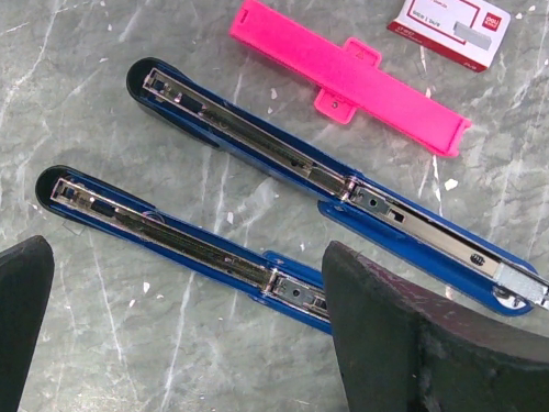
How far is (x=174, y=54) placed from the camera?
11.33 inches

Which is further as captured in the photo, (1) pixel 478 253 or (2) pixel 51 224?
(1) pixel 478 253

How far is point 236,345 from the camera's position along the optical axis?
297 mm

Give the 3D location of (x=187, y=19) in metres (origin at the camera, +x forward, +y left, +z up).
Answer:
(0.289, 0.055, 0.117)

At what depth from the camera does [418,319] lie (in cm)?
8.9

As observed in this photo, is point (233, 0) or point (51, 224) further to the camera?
point (233, 0)

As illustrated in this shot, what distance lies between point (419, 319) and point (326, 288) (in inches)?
2.36

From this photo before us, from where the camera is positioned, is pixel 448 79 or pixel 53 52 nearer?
pixel 53 52

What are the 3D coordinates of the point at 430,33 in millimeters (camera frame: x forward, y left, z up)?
(309, -97, 108)

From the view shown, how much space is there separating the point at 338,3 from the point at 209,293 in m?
0.202

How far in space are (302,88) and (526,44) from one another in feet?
0.506

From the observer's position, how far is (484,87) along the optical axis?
0.329 m

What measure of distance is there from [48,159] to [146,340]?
0.126 meters

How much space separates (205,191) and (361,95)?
0.365ft

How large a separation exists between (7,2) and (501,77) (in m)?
0.321

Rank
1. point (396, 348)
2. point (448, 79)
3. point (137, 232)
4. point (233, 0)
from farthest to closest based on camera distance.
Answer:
point (448, 79)
point (233, 0)
point (137, 232)
point (396, 348)

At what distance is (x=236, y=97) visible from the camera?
0.296 meters

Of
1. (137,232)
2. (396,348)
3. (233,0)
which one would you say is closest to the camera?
(396,348)

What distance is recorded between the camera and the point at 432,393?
3.27 inches

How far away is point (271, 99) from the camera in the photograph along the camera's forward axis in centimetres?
30.1

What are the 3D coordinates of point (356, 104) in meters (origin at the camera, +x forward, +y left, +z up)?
(0.297, -0.049, 0.062)

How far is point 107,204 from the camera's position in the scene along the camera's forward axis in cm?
26.0

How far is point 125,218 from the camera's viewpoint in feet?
0.856
